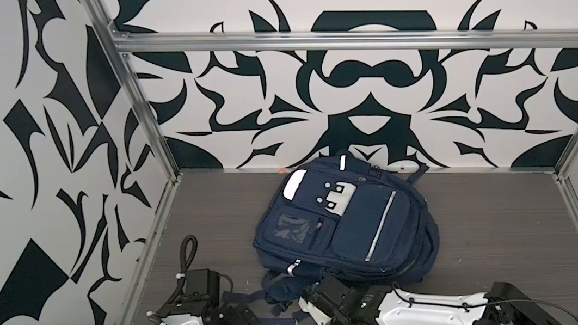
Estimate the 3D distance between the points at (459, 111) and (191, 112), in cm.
73.7
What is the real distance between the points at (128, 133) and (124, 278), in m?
0.367
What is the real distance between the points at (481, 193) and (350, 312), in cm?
70.8
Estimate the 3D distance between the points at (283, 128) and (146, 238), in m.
0.490
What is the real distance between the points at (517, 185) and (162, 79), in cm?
103.6
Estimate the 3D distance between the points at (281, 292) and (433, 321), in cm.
46.8
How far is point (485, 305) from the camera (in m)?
0.536
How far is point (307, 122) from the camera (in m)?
1.153
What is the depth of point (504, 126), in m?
1.201
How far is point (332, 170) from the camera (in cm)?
119.0
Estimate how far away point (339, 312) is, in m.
0.708
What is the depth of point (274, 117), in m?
1.143
